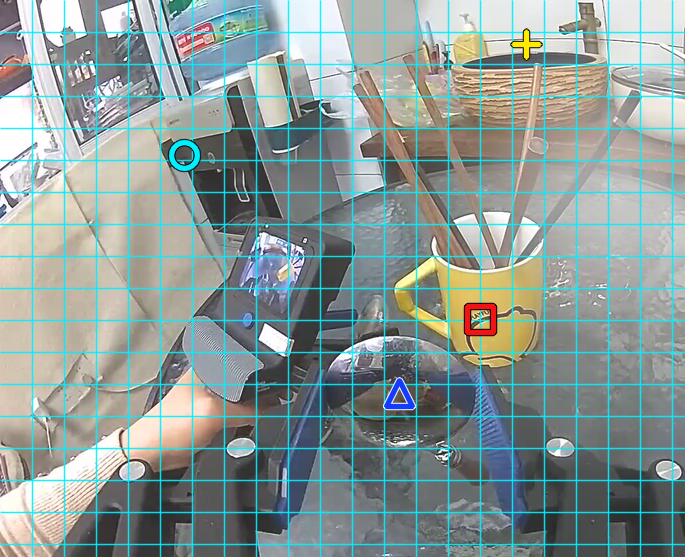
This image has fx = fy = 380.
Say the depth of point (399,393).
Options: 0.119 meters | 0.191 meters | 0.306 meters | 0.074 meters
0.119 meters
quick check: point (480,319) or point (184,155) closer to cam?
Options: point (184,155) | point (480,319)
point (480,319)
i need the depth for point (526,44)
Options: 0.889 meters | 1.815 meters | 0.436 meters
0.889 meters
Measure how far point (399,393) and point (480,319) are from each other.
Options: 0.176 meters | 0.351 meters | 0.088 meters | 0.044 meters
0.176 meters
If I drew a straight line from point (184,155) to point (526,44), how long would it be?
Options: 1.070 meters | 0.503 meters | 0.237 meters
1.070 meters
